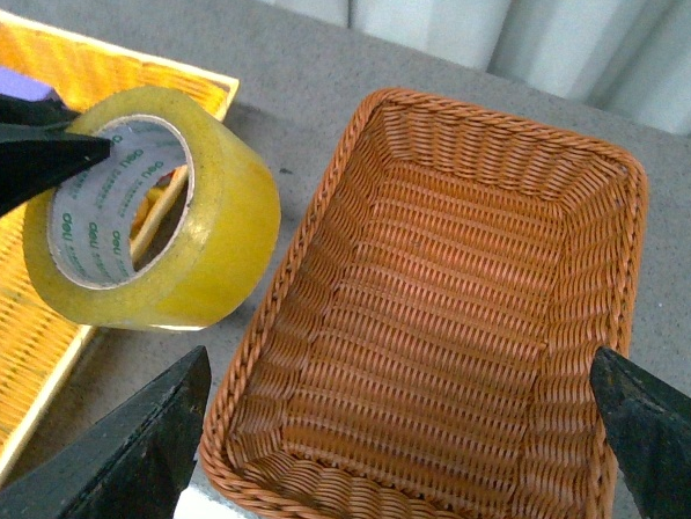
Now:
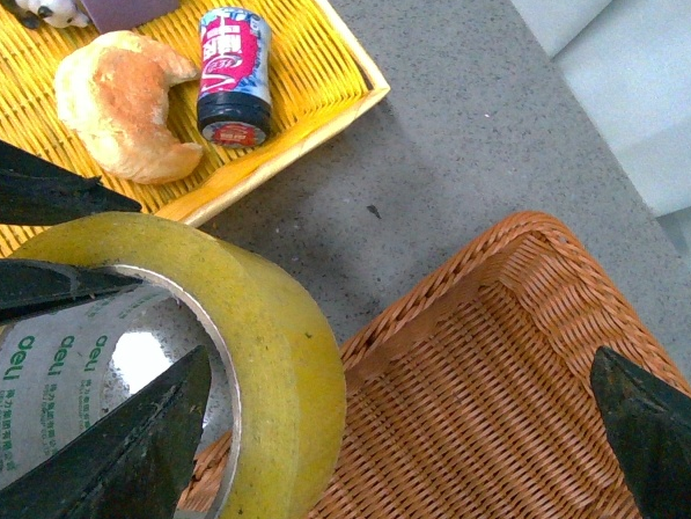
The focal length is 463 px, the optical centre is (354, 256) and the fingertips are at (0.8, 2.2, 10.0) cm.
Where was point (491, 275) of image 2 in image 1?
[387, 158]
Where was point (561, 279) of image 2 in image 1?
[428, 123]
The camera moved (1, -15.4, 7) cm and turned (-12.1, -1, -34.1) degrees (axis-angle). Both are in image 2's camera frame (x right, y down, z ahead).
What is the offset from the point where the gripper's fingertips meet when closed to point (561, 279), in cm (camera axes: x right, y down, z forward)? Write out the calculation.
Match in image 1: (428, 123)
Lens distortion: small
With the camera's turn undone = (428, 123) rotated by (12.1, 1, 34.1) degrees = (538, 89)
Parallax in y = 89 - 279 = -190 px
Pixels from centre = 89 - 256 = -167 px
Depth = (focal length * move down - pixels from centre * move ahead) / parallax = (463 * (-15.4) - (-167) * 7) / (-190) = (-7130.2 - (-1169)) / (-190) = -5961.2 / (-190) = 31.4 cm
Right of the camera ≈ 14.2 cm
Down from the camera ≈ 1.6 cm
Offset = (right, down, depth) - fingertips = (14.2, 1.6, 31.4) - (0.8, 2.2, 10.0) = (13.4, -0.6, 21.4) cm
Between the fingers? no
